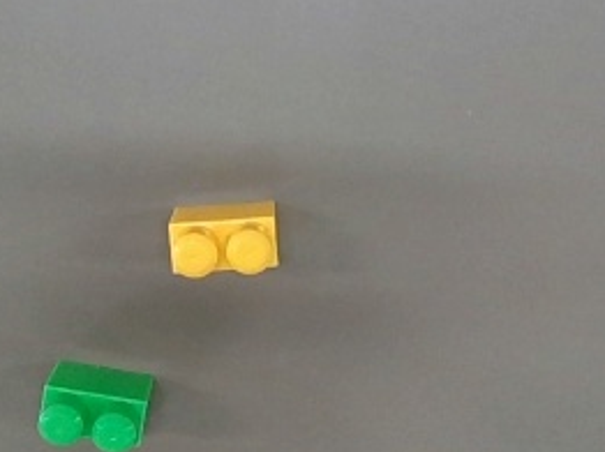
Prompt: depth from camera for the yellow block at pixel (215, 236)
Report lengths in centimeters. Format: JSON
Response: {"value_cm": 51.3}

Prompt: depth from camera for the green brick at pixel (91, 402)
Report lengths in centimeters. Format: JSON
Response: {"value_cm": 53.1}

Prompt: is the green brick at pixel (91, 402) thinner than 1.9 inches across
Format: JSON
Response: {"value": false}

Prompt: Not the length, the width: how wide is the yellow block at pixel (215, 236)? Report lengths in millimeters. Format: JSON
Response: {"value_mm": 37}

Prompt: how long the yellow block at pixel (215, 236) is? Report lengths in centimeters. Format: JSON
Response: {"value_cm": 5.9}

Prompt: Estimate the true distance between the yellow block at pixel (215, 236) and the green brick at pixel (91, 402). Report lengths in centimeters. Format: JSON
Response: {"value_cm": 12.7}

